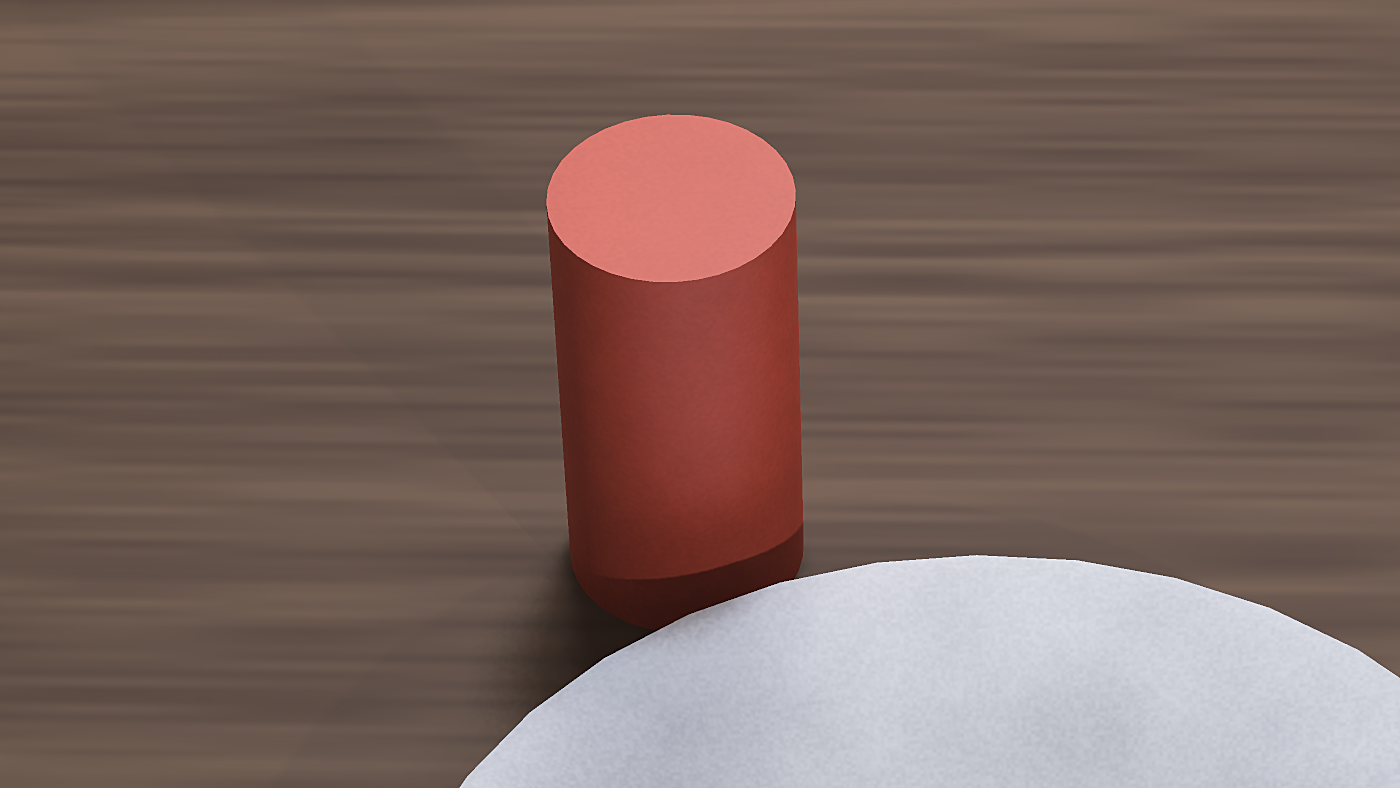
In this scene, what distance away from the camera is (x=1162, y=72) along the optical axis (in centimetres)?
78.2

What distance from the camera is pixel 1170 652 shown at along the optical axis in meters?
0.676

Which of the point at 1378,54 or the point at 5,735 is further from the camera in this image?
the point at 1378,54

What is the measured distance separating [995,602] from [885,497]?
0.137ft

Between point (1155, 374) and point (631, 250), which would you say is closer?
point (631, 250)

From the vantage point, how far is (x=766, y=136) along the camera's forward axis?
77.4 centimetres

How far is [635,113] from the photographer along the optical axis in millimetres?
779

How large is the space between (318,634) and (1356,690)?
141 mm

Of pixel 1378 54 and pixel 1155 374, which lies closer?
pixel 1155 374

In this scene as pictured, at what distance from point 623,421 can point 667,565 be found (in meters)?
0.026

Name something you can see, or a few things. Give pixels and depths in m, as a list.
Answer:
- cylinder [677, 365]: 0.667 m

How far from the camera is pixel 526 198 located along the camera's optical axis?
766 mm

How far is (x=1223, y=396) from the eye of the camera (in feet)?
2.400

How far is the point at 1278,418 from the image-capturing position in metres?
0.728

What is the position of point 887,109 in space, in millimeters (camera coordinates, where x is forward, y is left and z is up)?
(778, -28, 43)

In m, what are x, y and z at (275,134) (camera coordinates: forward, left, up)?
(0.778, 0.064, 0.039)

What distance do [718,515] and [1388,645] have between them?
92 mm

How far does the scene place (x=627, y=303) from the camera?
26.01 inches
